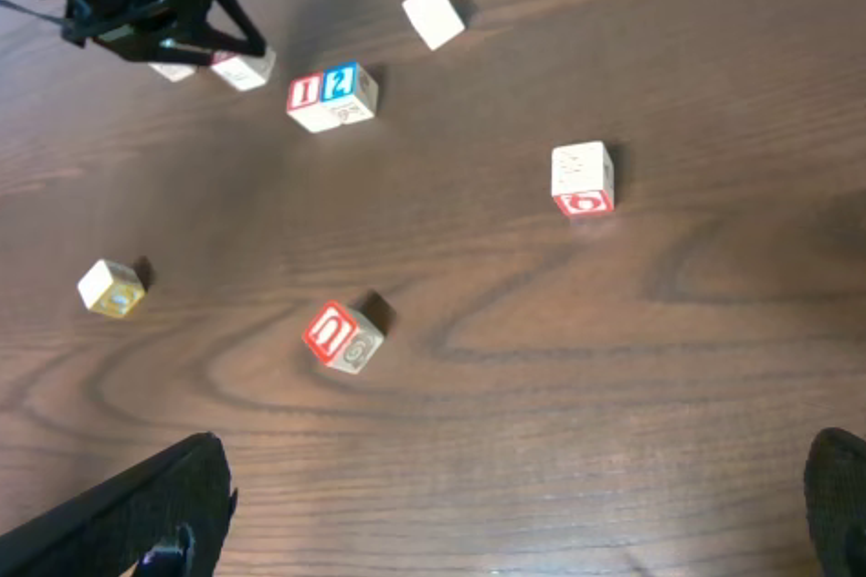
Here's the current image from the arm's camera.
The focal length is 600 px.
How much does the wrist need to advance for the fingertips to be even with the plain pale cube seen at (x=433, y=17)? Looks like 39.3 cm.
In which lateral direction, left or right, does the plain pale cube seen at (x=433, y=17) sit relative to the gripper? Looks like left.
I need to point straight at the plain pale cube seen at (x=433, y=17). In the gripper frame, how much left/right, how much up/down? Shift 5.7 cm to the left and 5.4 cm up.
